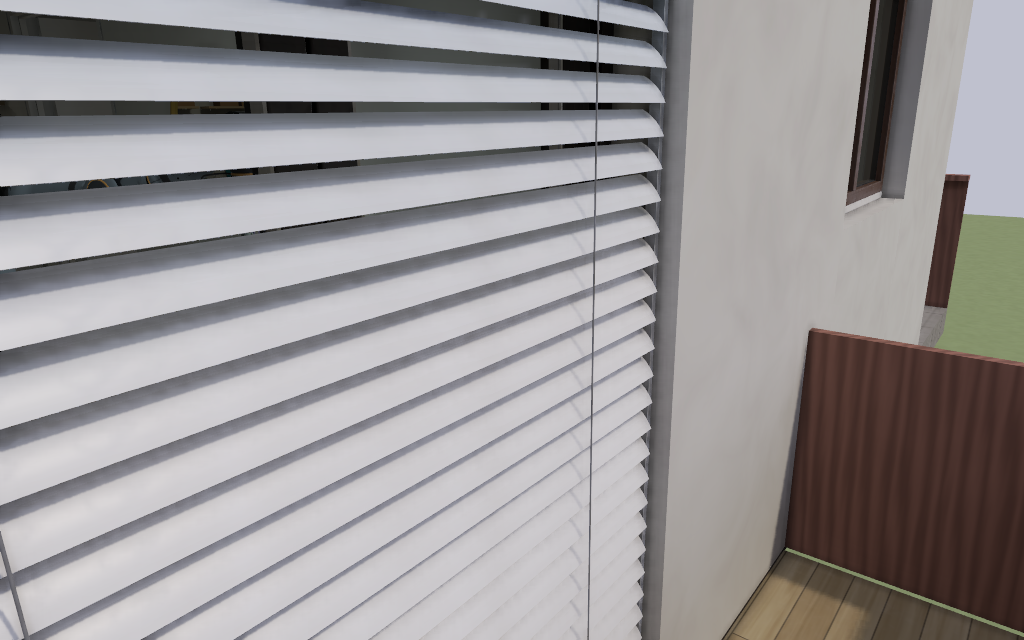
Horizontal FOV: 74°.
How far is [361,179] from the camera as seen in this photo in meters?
0.78

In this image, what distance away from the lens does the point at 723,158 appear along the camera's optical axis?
141.5cm

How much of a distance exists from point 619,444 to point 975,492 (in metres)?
1.31

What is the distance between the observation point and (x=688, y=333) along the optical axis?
142.4cm

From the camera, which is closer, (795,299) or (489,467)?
(489,467)

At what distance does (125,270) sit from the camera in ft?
1.97

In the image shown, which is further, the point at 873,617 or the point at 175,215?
the point at 873,617

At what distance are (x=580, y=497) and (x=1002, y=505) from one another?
4.753 feet

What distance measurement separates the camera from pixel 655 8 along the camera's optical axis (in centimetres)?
122.9

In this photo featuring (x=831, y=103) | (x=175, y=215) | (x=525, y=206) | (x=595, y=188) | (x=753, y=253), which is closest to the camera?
(x=175, y=215)

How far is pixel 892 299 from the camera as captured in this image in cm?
326.8

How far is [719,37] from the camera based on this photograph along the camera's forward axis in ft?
4.28

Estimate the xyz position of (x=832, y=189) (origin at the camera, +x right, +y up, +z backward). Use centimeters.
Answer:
(99.4, 40.5, -211.0)

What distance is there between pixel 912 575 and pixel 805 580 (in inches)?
12.41

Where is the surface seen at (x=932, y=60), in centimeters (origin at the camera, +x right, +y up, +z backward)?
(188.4, 116.2, -304.8)

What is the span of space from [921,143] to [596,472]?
2.78 meters

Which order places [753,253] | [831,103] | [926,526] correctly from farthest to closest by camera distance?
[926,526], [831,103], [753,253]

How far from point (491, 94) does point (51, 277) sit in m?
0.55

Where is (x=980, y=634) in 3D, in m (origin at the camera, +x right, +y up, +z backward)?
(1.376, -0.924, -1.998)

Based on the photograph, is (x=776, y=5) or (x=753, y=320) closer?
(x=776, y=5)

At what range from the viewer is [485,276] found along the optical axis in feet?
3.10

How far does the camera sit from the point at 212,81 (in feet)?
2.00

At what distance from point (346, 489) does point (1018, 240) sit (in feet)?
160.17
